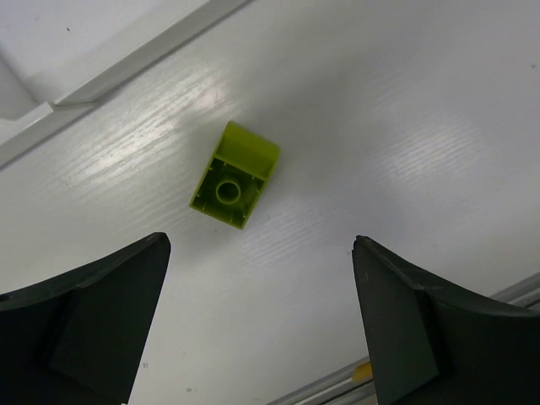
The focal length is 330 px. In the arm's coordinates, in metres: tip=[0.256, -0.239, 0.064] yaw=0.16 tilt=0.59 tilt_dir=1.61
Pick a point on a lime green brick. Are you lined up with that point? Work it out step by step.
Lime green brick: pixel (240, 166)
Where the gripper would land: (254, 217)
Gap right in the image ≈ -0.007 m
Gap up in the image ≈ 0.028 m
Image right, in the arm's axes = (cos(yaw), sin(yaw)) = (cos(0.16), sin(0.16)) = (0.987, 0.159)
Image up, in the arm's axes = (-sin(yaw), cos(yaw)) = (-0.159, 0.987)
Move = gap right * image right + gap up * image up = -0.007 * (0.987, 0.159) + 0.028 * (-0.159, 0.987) = (-0.011, 0.027) m
New position = tip + move = (0.256, -0.239) + (-0.011, 0.027) = (0.245, -0.212) m
Distance to move = sqrt((-0.011)^2 + 0.027^2) = 0.029 m
Lined up (within 0.02 m)? 0.029 >= 0.02, so no
